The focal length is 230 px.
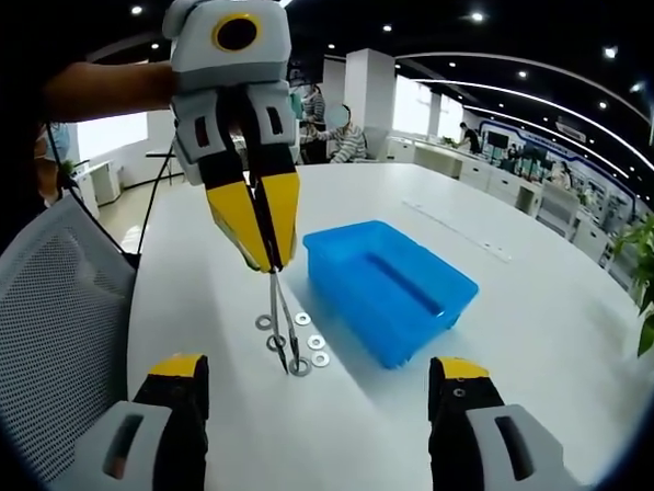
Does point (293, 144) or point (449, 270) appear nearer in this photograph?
point (293, 144)

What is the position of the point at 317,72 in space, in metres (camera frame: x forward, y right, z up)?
(1.495, -0.070, 1.402)

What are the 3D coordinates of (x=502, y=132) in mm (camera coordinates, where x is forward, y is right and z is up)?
(4321, 4699, 3104)

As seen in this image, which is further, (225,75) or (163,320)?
(163,320)

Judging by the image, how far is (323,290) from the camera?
0.829 feet

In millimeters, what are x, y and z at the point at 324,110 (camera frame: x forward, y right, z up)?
(2100, -16, 1398)

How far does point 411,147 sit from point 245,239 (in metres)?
3.305

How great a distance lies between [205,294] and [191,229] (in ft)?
0.624

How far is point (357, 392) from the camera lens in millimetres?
157

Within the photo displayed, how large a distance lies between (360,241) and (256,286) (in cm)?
14.8

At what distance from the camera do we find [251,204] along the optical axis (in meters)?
0.109

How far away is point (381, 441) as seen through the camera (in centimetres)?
11.9

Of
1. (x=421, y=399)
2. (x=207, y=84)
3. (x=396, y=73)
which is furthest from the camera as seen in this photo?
(x=396, y=73)

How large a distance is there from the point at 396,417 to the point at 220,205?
187mm

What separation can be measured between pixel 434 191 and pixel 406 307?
586 millimetres

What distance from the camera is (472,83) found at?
10.897ft

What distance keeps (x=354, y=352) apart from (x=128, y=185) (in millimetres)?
4741

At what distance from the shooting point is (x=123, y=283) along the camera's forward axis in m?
0.222

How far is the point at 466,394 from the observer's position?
0.063m

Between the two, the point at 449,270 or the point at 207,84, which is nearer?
the point at 207,84

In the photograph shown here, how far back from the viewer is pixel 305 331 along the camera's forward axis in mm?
210

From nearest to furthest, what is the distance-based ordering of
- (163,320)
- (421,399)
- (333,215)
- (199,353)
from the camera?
(421,399) < (199,353) < (163,320) < (333,215)

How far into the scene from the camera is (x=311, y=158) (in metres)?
2.454
